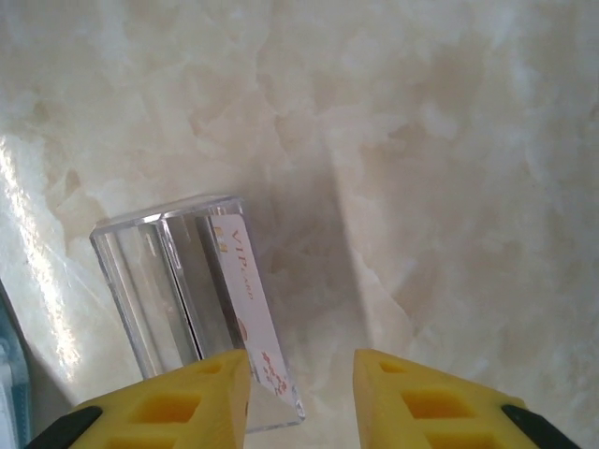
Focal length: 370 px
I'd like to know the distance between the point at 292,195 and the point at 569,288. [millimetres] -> 191 millimetres
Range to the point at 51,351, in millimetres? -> 203 millimetres
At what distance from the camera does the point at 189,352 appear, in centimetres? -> 21.2 centimetres
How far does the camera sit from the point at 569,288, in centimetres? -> 23.7 centimetres
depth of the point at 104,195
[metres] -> 0.194 metres
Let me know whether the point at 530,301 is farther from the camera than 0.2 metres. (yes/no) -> Yes
